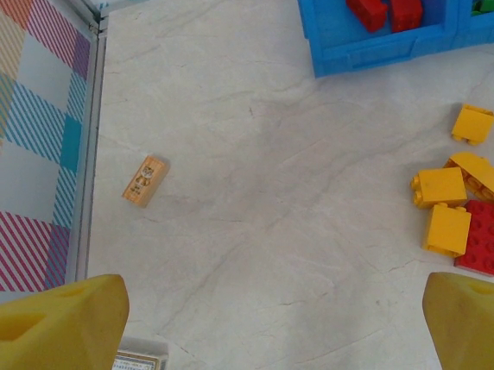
In this image, is the tan block at <145, 180> less than 50 centimeters from the tips of the fingers? -> Yes.
